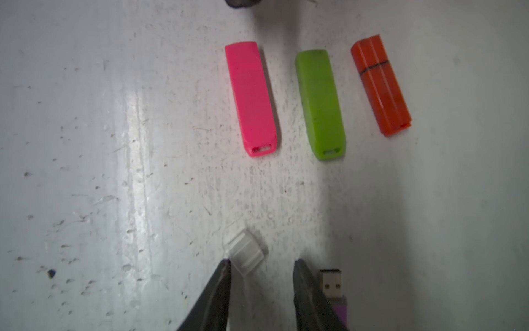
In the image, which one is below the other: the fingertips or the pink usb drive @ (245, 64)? The fingertips
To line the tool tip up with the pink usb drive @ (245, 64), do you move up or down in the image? Up
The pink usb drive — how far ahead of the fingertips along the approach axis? Approximately 47mm
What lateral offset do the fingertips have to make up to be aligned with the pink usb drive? Left 10mm
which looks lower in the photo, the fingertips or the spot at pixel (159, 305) The spot at pixel (159, 305)
